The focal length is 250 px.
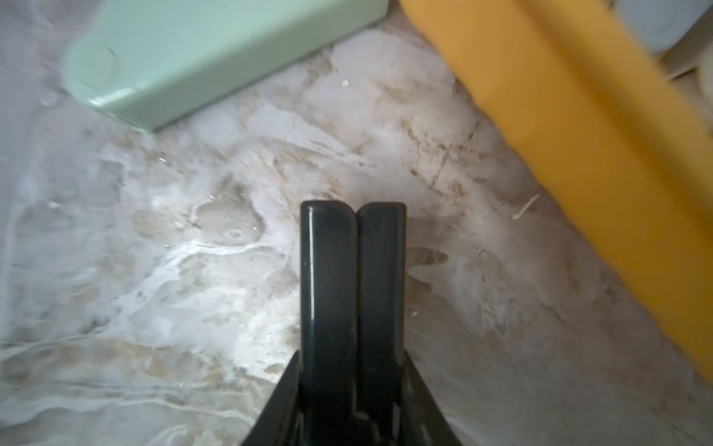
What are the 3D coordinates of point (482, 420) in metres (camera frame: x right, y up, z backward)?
(0.067, -0.095, -0.127)

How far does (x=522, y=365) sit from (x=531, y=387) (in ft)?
0.038

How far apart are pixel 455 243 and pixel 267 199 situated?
0.100 m

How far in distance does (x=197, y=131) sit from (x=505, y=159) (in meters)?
0.161

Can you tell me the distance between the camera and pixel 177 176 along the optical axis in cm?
12.8

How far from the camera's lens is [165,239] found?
5.02 inches

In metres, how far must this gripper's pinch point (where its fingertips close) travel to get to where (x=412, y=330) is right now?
0.045

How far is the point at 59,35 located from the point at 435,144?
0.203 meters

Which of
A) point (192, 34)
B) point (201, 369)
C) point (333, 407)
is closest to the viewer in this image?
point (333, 407)

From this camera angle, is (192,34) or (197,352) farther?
(197,352)

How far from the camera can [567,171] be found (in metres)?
0.096

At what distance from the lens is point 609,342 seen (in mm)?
129

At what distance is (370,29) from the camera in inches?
5.16

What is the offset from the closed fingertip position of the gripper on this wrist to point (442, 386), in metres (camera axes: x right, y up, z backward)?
(0.046, -0.028, -0.032)

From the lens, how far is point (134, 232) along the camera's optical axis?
0.128 metres

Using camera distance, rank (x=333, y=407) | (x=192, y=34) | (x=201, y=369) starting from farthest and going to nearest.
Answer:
(x=201, y=369) → (x=192, y=34) → (x=333, y=407)

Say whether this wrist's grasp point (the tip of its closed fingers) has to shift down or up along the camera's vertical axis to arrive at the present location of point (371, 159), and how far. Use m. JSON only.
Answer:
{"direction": "up", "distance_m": 0.081}

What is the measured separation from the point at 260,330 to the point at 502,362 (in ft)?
0.411

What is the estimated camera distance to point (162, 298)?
0.127 meters

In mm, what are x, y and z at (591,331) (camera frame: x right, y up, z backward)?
(124, -53, -129)

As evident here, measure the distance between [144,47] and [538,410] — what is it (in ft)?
0.792

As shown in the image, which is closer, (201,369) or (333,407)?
(333,407)

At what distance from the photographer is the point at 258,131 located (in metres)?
0.129

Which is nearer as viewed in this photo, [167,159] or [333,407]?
[333,407]

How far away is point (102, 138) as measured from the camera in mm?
128

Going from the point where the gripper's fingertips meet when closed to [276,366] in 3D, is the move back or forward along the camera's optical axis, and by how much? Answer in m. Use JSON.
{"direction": "forward", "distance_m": 0.032}

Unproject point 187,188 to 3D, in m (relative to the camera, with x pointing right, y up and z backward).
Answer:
(-0.084, 0.016, -0.128)
